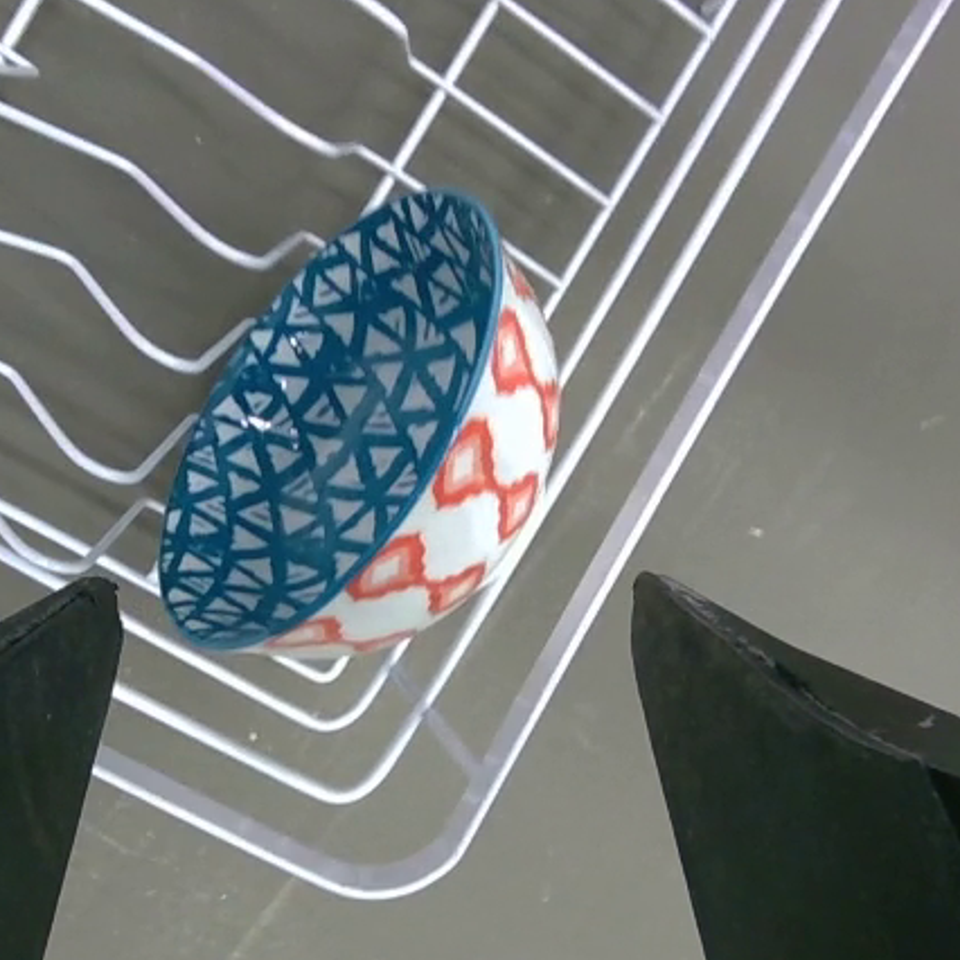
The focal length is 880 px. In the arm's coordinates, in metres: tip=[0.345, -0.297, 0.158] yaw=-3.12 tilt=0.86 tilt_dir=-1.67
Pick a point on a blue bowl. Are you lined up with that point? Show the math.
Blue bowl: at (321, 438)
Spot straight below the gripper: (363, 591)
Error right in the picture ≈ -0.001 m
Error up in the picture ≈ 0.030 m
Picture right, in the arm's axes = (cos(yaw), sin(yaw)) = (cos(-3.12), sin(-3.12)) = (-1.000, -0.022)
Picture up, in the arm's axes = (-sin(yaw), cos(yaw)) = (0.022, -1.000)
Move = error right * picture right + error up * picture up = -0.001 * (-1.000, -0.022) + 0.030 * (0.022, -1.000) = (0.002, -0.030) m
Goal = tip + move = (0.345, -0.297) + (0.002, -0.030) = (0.347, -0.327) m
Distance to move = sqrt(0.002^2 + (-0.030)^2) = 0.030 m
Lined up (within 0.02 m)? 0.030 >= 0.02, so no
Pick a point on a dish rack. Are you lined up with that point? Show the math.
Dish rack: at (717, 39)
Spot straight below the gripper: (363, 591)
Error right in the picture ≈ 0.134 m
Error up in the picture ≈ 0.164 m
Picture right, in the arm's axes = (cos(yaw), sin(yaw)) = (cos(-3.12), sin(-3.12)) = (-1.000, -0.022)
Picture up, in the arm's axes = (-sin(yaw), cos(yaw)) = (0.022, -1.000)
Move = error right * picture right + error up * picture up = 0.134 * (-1.000, -0.022) + 0.164 * (0.022, -1.000) = (-0.130, -0.167) m
Goal = tip + move = (0.345, -0.297) + (-0.130, -0.167) = (0.215, -0.464) m
Distance to move = sqrt((-0.130)^2 + (-0.167)^2) = 0.212 m
Lined up (within 0.02 m)? 0.212 >= 0.02, so no
